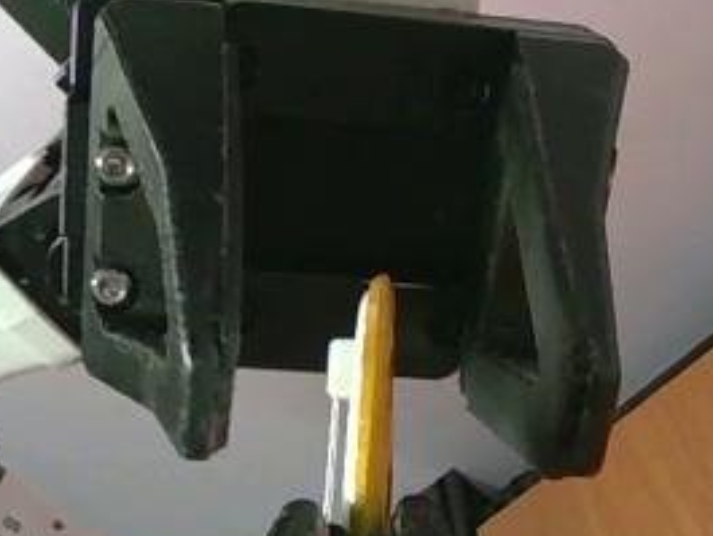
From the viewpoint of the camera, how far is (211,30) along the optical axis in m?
0.165

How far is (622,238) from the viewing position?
785mm

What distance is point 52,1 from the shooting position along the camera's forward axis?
0.262 m

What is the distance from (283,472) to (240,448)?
42 millimetres

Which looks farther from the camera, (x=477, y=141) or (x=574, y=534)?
(x=574, y=534)

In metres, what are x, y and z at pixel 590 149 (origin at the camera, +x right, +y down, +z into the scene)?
(0.035, -0.018, 0.157)

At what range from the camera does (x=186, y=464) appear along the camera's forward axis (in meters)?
0.856

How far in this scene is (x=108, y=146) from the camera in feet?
0.562

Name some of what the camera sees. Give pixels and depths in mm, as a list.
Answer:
- brooch (367, 399): 99 mm

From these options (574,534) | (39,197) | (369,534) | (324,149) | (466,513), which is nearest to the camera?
(369,534)

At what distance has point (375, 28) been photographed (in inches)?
6.99

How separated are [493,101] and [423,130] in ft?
0.044

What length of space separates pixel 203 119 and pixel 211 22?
0.026 meters

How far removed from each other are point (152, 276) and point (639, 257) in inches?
26.02

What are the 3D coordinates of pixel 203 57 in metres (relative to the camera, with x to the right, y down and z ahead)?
(-0.024, -0.032, 0.160)

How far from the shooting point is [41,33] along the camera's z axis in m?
0.274

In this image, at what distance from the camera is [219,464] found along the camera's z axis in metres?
0.857

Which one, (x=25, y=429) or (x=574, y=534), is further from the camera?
(x=25, y=429)
